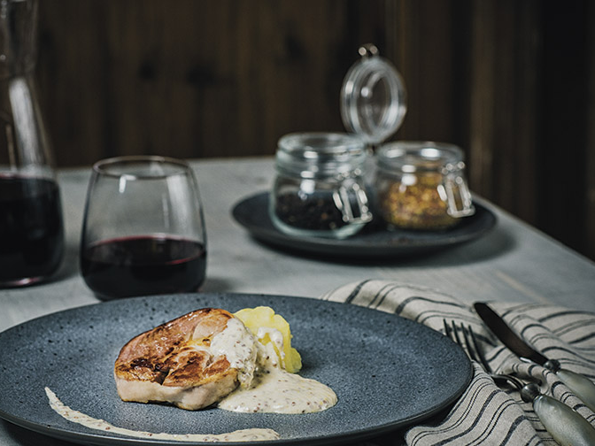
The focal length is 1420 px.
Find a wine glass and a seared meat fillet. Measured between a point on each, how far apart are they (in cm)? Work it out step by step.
Wine glass: pixel (143, 228), depth: about 93.8 cm
Seared meat fillet: pixel (177, 363), depth: about 77.1 cm
Gap across the image: about 8.2 cm
Depth gap = 93.8 - 77.1 = 16.7 cm
Distance = sqrt(gap across the image^2 + depth gap^2) = sqrt(8.2^2 + 16.7^2) = 18.6 cm
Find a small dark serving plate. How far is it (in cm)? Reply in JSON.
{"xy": [367, 237], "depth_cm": 107.1}
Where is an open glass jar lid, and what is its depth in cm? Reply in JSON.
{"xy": [373, 97], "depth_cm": 117.2}
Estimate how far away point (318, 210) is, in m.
1.06
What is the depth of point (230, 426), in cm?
75.4
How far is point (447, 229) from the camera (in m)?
1.09
